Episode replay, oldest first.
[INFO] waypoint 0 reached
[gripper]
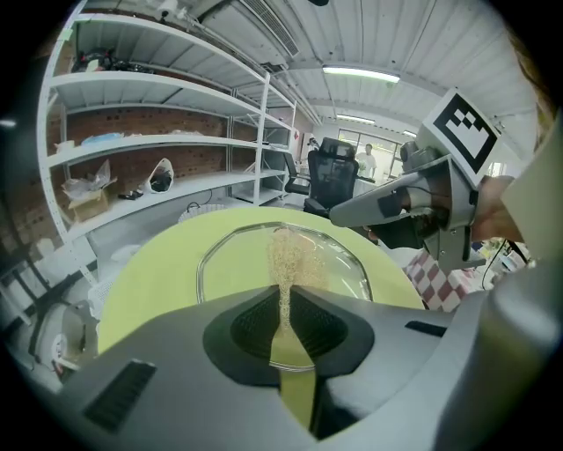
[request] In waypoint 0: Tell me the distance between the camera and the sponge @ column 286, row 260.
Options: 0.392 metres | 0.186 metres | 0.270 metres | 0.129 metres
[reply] 0.129 metres
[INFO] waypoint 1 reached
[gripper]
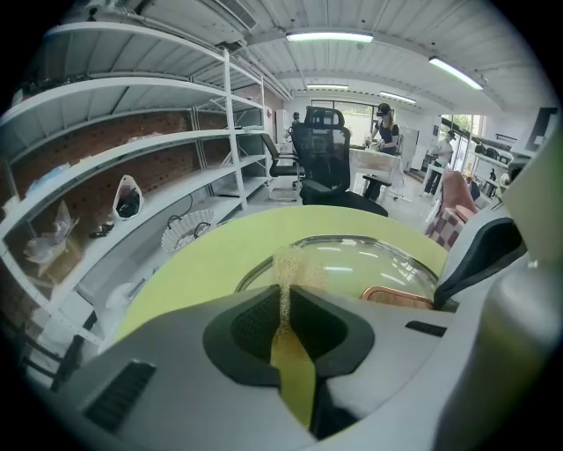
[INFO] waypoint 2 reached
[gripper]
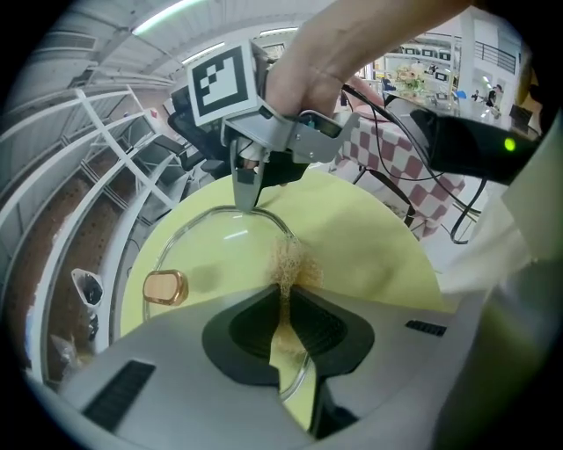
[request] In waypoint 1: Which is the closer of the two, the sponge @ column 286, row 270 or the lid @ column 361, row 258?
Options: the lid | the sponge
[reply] the sponge
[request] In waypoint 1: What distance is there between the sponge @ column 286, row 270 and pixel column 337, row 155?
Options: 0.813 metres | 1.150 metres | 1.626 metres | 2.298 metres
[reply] 1.150 metres
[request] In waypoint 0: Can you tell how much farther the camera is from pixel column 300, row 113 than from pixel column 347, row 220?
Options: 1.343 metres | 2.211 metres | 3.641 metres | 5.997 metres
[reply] 3.641 metres
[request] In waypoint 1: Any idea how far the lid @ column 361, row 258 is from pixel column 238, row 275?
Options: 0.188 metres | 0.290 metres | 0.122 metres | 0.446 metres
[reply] 0.188 metres
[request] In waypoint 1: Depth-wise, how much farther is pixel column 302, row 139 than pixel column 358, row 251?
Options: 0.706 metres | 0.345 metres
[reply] 0.706 metres
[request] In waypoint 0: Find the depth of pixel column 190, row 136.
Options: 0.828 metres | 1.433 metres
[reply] 0.828 metres
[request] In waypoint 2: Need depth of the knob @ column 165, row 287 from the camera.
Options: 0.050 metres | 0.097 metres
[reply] 0.097 metres
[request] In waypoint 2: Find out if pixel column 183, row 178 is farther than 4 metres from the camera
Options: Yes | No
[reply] No
